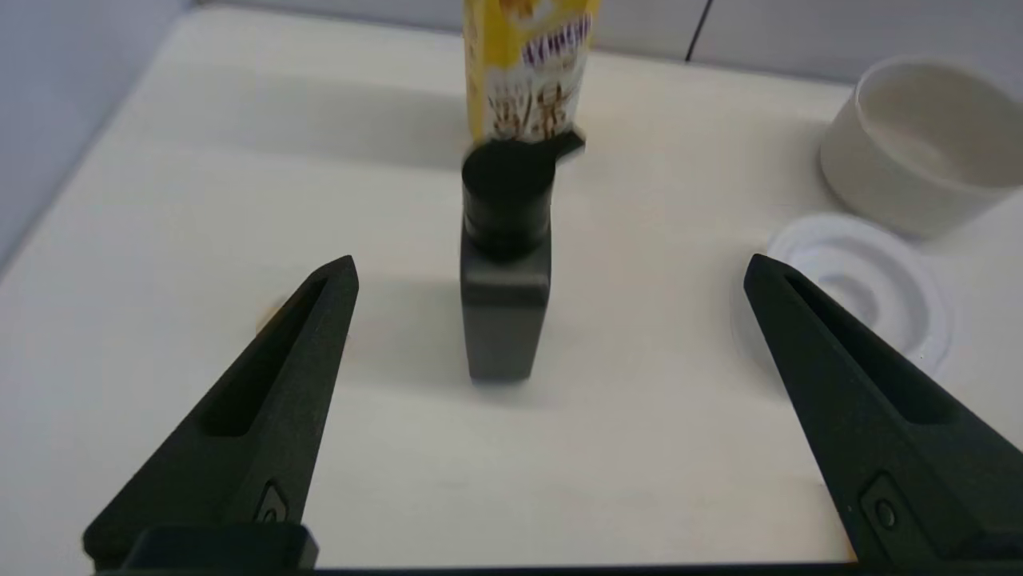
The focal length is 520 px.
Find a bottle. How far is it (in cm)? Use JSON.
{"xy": [509, 166], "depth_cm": 18.2}
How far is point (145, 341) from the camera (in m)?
0.288
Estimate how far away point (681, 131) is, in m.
0.387
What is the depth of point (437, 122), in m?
0.382
